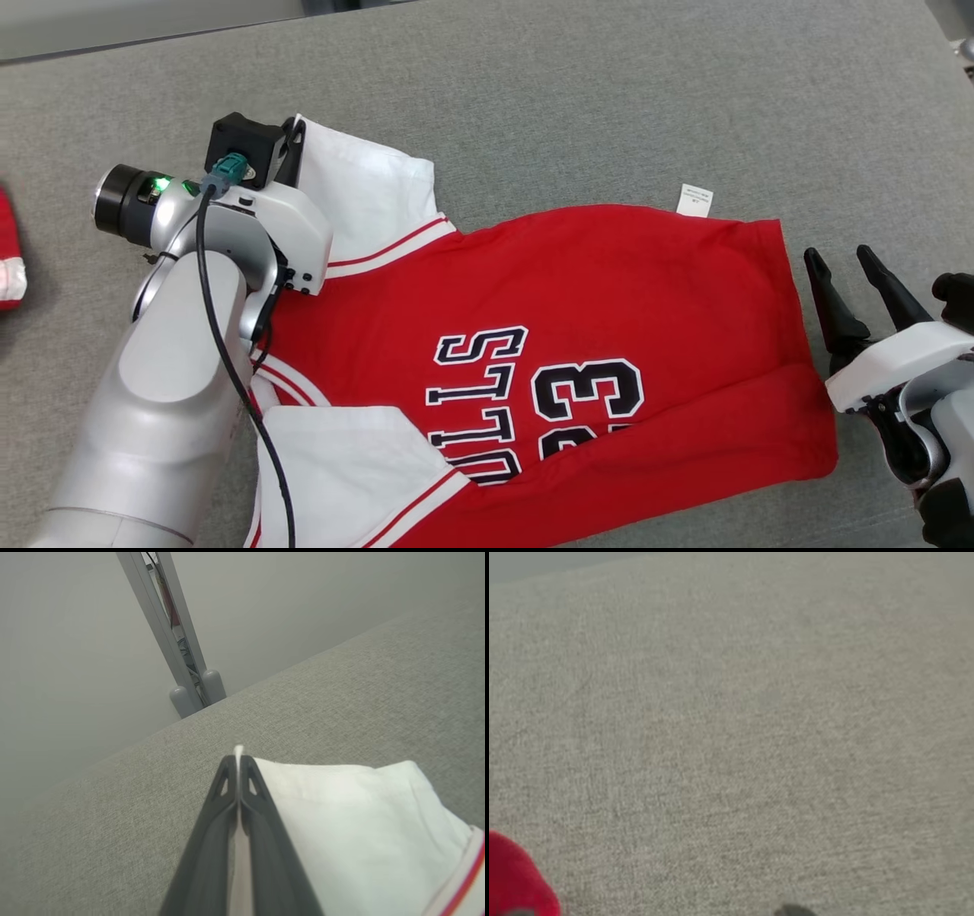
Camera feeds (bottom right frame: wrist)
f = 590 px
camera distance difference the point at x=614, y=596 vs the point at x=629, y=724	8.1 centimetres
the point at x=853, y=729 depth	19.3 centimetres
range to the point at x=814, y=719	19.7 centimetres
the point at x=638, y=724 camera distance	19.3 centimetres
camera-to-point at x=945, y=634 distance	23.8 centimetres
